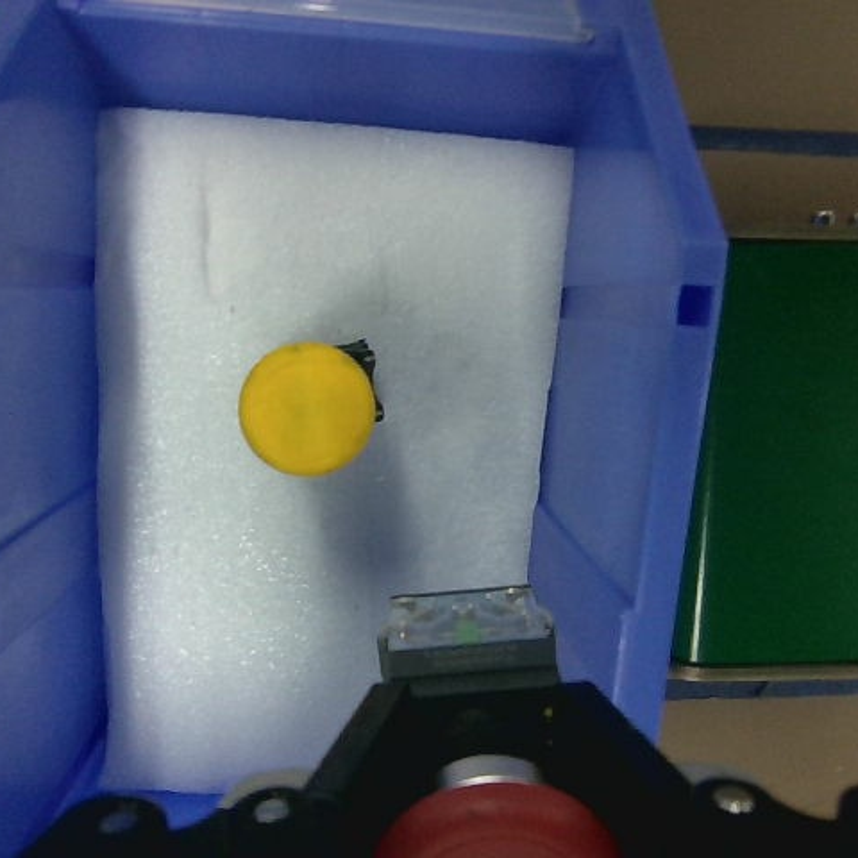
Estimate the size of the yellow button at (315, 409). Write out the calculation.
True size ≈ 3.7 cm
Edges: (240, 409), (374, 409)
Apparent size = 374 - 240 = 134 px
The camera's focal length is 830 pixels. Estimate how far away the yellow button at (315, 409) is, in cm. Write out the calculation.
Depth = focal length × true size / apparent size = 830 × 3.7 / 134 = 22.9 cm
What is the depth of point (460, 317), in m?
0.31
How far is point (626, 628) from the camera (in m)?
0.22
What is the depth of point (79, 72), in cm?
27.2
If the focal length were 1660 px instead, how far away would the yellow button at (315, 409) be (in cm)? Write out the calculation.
Depth = focal length × true size / apparent size = 1660 × 3.7 / 134 = 45.8 cm
